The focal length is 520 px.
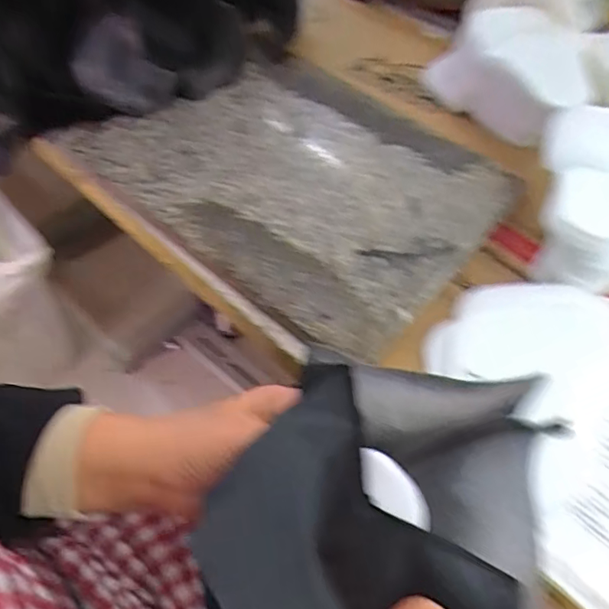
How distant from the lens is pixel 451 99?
25.88 inches

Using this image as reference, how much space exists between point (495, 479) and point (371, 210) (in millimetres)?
312

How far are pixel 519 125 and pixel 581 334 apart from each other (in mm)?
265

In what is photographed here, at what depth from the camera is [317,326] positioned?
439 mm

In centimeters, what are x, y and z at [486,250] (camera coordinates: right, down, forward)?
(18.5, -5.5, 52.6)

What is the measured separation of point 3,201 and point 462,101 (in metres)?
0.853

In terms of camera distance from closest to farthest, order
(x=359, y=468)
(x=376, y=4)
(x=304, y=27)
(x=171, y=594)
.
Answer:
(x=359, y=468)
(x=171, y=594)
(x=304, y=27)
(x=376, y=4)

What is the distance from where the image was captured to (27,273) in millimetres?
906

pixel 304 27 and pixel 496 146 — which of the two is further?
pixel 304 27

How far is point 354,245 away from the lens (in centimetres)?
49.3

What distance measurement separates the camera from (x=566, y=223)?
1.401 ft

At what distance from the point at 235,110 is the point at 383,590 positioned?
1.696 ft

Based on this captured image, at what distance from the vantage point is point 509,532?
10.38 inches

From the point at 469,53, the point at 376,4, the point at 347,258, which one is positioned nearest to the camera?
the point at 347,258

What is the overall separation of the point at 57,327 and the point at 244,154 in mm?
760

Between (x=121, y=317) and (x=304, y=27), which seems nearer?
(x=304, y=27)

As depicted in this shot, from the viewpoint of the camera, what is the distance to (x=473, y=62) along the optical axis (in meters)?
0.636

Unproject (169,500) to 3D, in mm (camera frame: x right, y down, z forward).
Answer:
(-80, 116, 308)

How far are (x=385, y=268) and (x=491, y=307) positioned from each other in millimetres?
100

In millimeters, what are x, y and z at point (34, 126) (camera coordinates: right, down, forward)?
(-292, -192, 562)

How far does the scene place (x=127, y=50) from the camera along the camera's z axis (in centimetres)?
53.6

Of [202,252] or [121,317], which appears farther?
[121,317]

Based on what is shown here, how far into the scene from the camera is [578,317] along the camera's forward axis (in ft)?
1.430
